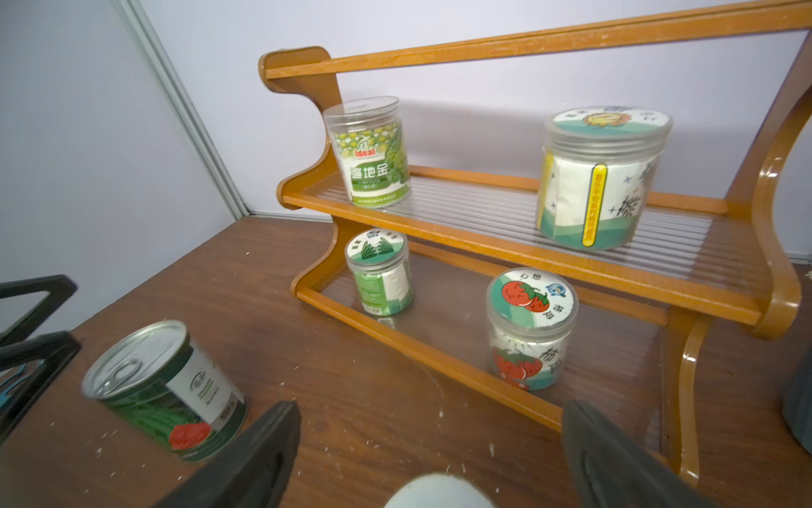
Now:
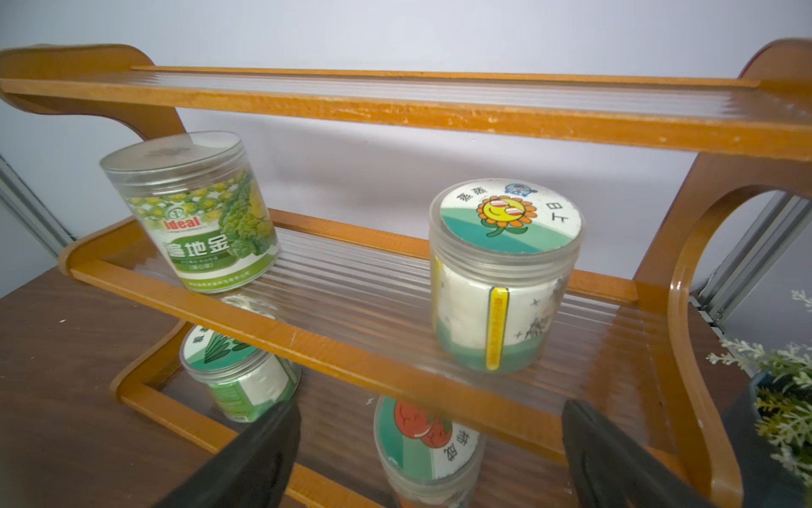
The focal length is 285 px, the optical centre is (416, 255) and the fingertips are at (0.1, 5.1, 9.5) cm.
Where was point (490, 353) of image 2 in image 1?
[587, 229]
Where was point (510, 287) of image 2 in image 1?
[609, 163]
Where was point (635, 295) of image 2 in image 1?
[725, 209]
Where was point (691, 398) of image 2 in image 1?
[764, 250]
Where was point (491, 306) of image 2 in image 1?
[592, 182]
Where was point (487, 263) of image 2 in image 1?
[592, 143]
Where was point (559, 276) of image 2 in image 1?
[649, 157]
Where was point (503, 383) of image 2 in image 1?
[597, 254]
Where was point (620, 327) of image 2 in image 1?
[709, 230]
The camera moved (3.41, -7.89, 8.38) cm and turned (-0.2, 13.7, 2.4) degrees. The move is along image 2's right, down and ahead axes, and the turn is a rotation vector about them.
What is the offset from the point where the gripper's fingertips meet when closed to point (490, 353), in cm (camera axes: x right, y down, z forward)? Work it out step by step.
Match in image 1: (587, 229)
Lens distortion: small
With the camera's turn undone = (587, 229) rotated by (0.2, -13.7, -2.4) degrees = (504, 226)
Disparity in y = 226 - 353 = -127 px
Pixels from centre = 226 - 255 = -29 px
Depth = (focal length * move down - pixels from centre * move ahead) / disparity = (285 * (-7.89) - (-29) * 8.38) / (-127) = (-2248.65 - (-243.02)) / (-127) = -2005.63 / (-127) = 15.8 cm
Right of the camera: about 4.1 cm
Down from the camera: about 5.1 cm
From the fingertips = (right, down, depth) - fingertips = (4.1, 5.1, 15.8) - (0.1, 5.1, 9.5) = (4.0, 0.0, 6.3) cm
Would closing now pinch that exact spot? no
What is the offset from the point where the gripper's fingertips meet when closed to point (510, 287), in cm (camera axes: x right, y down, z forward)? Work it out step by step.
Match in image 1: (609, 163)
Lens distortion: small, but non-square pixels can throw off triangulation
Depth: about 14.0 cm
Right of the camera: about 4.6 cm
Down from the camera: about 1.4 cm
From the fingertips = (right, down, depth) - fingertips = (4.6, 1.4, 14.0) - (0.1, 5.1, 9.5) = (4.5, -3.7, 4.5) cm
Would closing now pinch that exact spot? no
